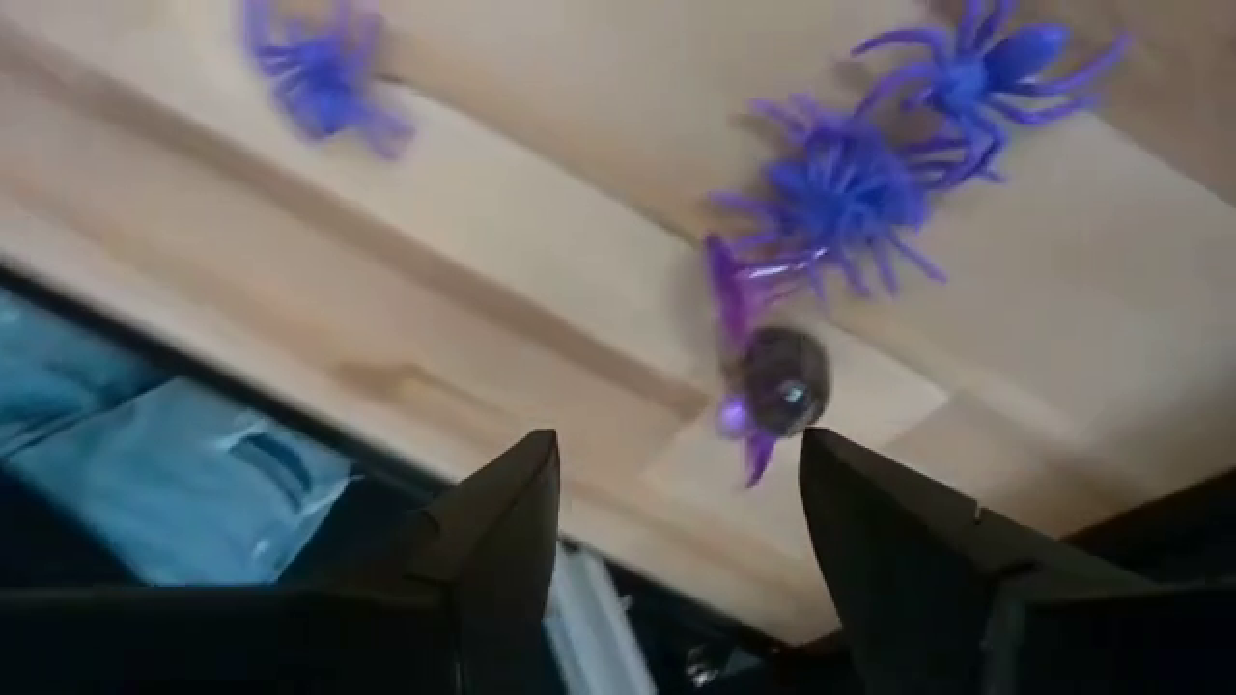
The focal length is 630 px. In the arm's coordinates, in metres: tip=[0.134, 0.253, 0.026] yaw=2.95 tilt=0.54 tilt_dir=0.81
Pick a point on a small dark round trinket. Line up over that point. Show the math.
Small dark round trinket: pixel (781, 377)
Spot straight below the gripper: (726, 336)
Error right in the image ≈ 0.013 m
Error up in the image ≈ 0.001 m
Image right, in the arm's axes = (cos(yaw), sin(yaw)) = (cos(2.95), sin(2.95)) = (-0.982, 0.190)
Image up, in the arm's axes = (-sin(yaw), cos(yaw)) = (-0.190, -0.982)
Move = error right × image right + error up × image up = 0.013 × (-0.982, 0.190) + 0.001 × (-0.190, -0.982) = (-0.013, 0.001) m
New position = tip + move = (0.134, 0.253) + (-0.013, 0.001) = (0.121, 0.254) m
Distance to move = √((-0.013)² + 0.001²) = 0.013 m
Lined up already (within 0.02 m)? 0.013 < 0.02, so yes
